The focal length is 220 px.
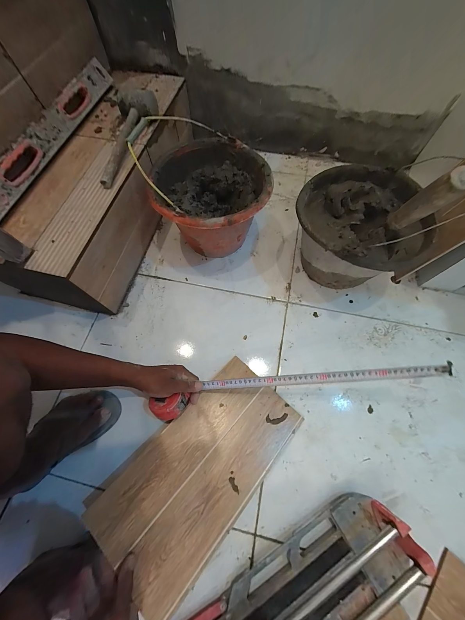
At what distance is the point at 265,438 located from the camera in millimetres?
465

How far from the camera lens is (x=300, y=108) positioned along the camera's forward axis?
0.71m

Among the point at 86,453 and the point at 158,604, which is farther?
the point at 86,453

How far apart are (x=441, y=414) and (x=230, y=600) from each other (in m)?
0.55

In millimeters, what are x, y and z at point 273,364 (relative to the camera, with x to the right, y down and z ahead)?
(100, 134, 546)

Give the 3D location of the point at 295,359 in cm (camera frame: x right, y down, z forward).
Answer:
(15.7, 12.2, 55.2)

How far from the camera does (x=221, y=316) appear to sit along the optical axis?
0.60 meters

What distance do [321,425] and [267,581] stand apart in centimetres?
28.0

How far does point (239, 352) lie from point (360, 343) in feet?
1.00

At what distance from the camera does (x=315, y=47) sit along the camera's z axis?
25.78 inches

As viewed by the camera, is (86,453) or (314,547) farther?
(86,453)

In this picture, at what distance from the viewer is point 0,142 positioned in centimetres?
46.9

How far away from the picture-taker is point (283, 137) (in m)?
0.80

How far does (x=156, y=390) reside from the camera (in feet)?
1.42

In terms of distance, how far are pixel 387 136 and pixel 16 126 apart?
40.58 inches

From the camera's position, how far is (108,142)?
580mm

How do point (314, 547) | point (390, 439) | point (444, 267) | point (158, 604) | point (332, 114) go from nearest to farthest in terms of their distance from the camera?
point (158, 604), point (314, 547), point (390, 439), point (444, 267), point (332, 114)

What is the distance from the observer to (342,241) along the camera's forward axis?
44.3cm

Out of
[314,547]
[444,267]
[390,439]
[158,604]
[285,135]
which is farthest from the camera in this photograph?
[285,135]

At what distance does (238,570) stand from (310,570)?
12.8 cm

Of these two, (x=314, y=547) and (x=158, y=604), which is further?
(x=314, y=547)

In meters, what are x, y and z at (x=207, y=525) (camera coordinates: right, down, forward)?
(-0.044, 0.380, 0.391)

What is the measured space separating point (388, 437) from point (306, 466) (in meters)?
0.19
